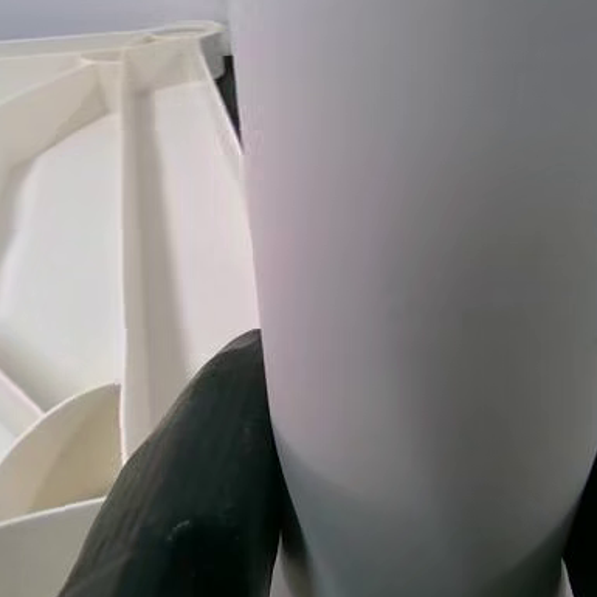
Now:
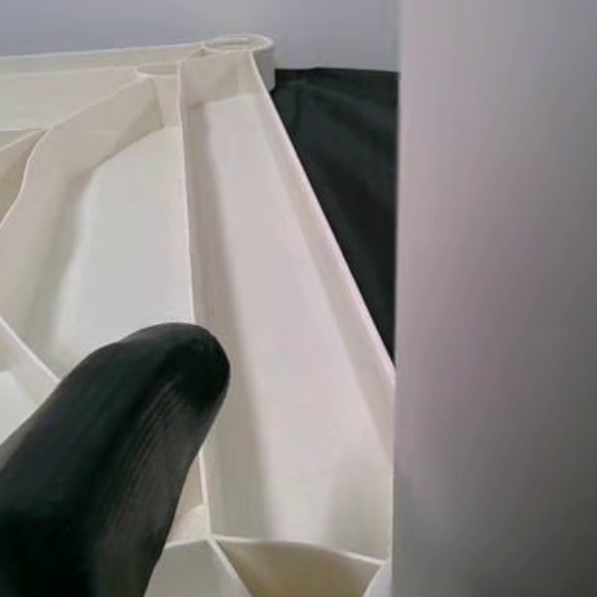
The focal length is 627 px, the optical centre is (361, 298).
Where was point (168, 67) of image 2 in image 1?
[111, 53]
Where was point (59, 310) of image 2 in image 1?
out of view
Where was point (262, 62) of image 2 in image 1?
[209, 49]
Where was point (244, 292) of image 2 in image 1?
[182, 273]
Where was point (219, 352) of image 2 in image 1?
on the gripper
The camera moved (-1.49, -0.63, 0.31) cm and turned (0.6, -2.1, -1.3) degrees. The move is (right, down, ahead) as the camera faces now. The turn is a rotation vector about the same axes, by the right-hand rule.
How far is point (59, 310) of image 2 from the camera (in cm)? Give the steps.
Match in image 1: out of view, so can't triangulate
Depth ~ 24.4 cm
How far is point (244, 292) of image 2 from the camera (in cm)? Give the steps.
Match in image 1: (182, 273)
Lens distortion: small
Without the rotation = (182, 273) rotated by (-0.6, 2.1, 1.3) degrees = (207, 276)
Shift in x = 207 - 244 = -37 px
Pixels from centre = 207 - 361 = -154 px
Depth = (focal length * move right - pixels from centre * move ahead) / shift = (627 * (-1.49) - (-154) * 0.31) / (-37) = (-934.23 - (-47.74)) / (-37) = -886.49 / (-37) = 24.0 cm
